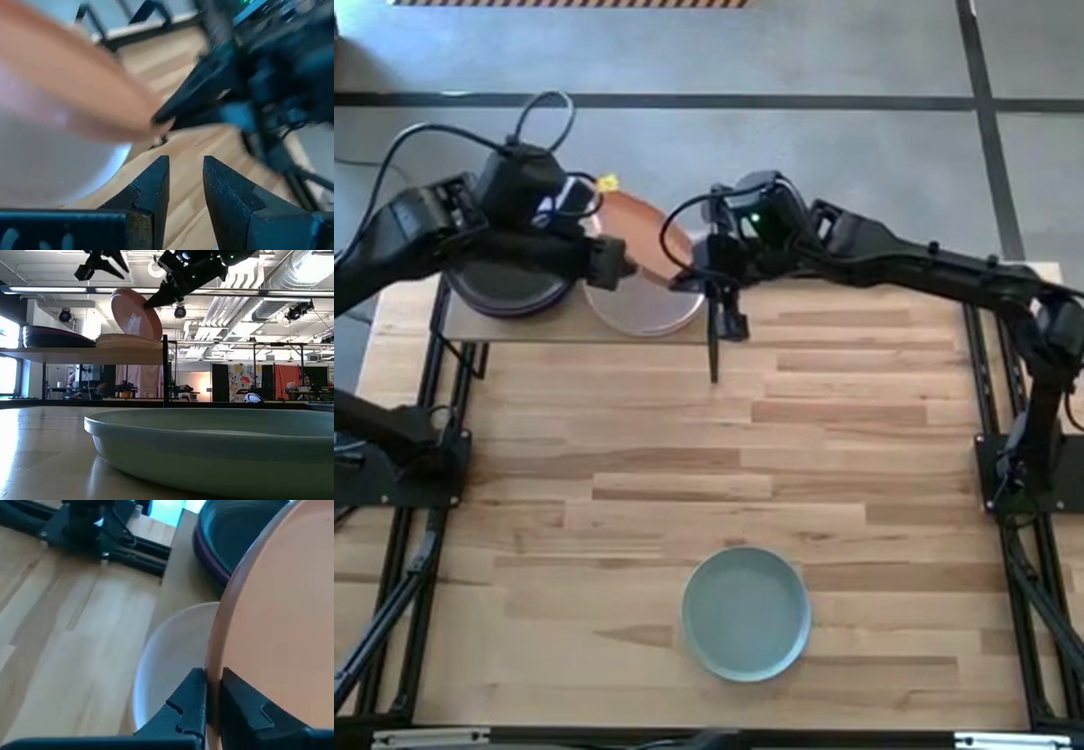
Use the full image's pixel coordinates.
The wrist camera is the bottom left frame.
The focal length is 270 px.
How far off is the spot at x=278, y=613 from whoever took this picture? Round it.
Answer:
It's roughly 13 cm from the lens.
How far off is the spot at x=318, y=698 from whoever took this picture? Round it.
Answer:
It's roughly 15 cm from the lens.
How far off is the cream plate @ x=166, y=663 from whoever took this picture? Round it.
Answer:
It's roughly 23 cm from the lens.
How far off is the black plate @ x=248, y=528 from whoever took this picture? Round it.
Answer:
It's roughly 35 cm from the lens.
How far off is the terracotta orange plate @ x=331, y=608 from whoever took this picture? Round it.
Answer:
It's roughly 15 cm from the lens.
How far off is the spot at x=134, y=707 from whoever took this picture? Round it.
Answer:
It's roughly 18 cm from the lens.
